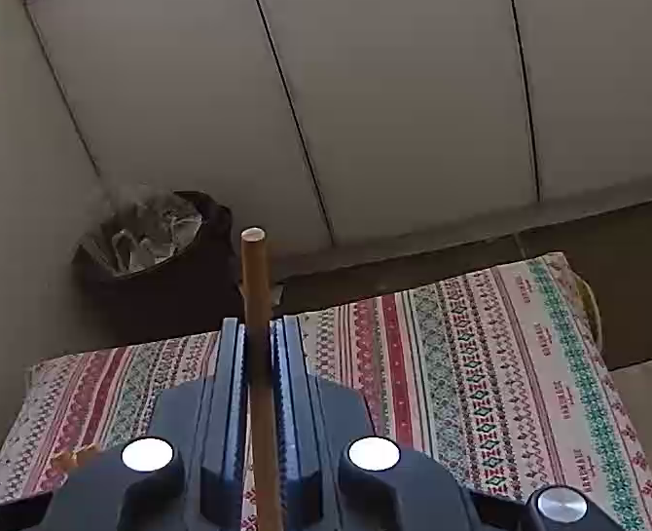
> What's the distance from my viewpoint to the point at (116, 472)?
7.6 centimetres
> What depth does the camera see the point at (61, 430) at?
57.9 centimetres
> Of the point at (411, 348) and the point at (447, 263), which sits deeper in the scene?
the point at (447, 263)
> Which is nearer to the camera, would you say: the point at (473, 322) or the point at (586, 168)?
the point at (473, 322)
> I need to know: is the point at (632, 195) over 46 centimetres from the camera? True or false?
true
